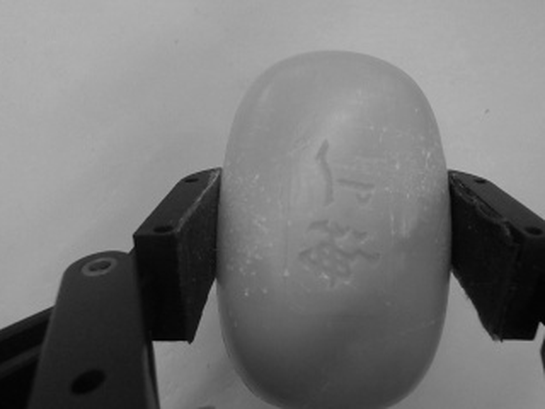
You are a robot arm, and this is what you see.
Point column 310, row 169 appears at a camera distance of 3.3 inches.
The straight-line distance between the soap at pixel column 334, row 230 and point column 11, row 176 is 5.8 inches.
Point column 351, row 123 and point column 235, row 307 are 2.0 inches apart.
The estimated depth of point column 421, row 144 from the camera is 3.5 inches.
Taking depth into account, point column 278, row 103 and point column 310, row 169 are 0.8 inches apart.
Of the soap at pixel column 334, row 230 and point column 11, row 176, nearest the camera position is the soap at pixel column 334, row 230.
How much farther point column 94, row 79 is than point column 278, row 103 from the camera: 3.1 inches.
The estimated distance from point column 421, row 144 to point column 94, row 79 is 5.9 inches.
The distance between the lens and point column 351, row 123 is 3.4 inches.
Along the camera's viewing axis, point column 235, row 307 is 3.4 inches out.
